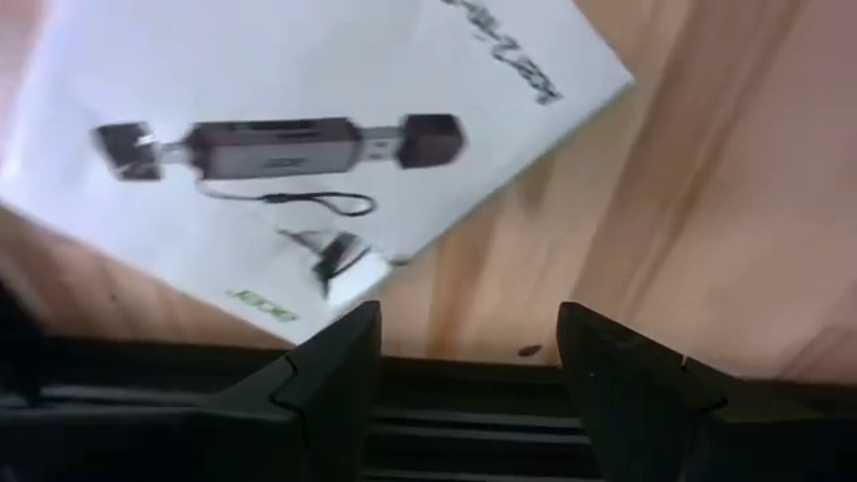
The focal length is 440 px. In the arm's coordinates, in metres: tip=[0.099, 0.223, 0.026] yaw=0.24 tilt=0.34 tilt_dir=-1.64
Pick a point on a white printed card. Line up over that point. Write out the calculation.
White printed card: pixel (308, 121)
Going straight down, the gripper lands at: (476, 250)
Error right in the picture: about -0.043 m
Error up in the picture: about 0.042 m
Picture right, in the arm's axes = (cos(yaw), sin(yaw)) = (cos(0.24), sin(0.24)) = (0.971, 0.238)
Picture up, in the arm's axes = (-sin(yaw), cos(yaw)) = (-0.238, 0.971)
Move = error right * picture right + error up * picture up = -0.043 * (0.971, 0.238) + 0.042 * (-0.238, 0.971) = (-0.052, 0.031) m
New position = tip + move = (0.099, 0.223) + (-0.052, 0.031) = (0.047, 0.254) m
Length of the move = sqrt((-0.052)^2 + 0.031^2) = 0.061 m
Lined up before moving (within 0.02 m)? 0.061 >= 0.02, so no
